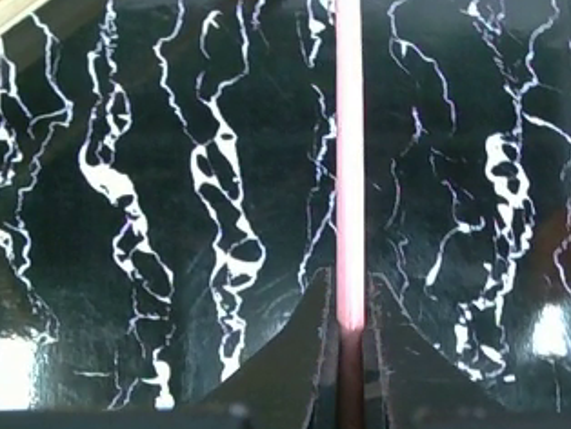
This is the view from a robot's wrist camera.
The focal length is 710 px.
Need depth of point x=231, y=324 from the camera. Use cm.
36.5 cm.
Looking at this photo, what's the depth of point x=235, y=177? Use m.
0.378 m.
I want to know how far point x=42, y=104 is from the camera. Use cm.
37.1 cm.
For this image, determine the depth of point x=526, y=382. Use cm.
37.9 cm.
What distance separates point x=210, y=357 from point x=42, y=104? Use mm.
153 mm.
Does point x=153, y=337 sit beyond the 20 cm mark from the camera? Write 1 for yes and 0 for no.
1
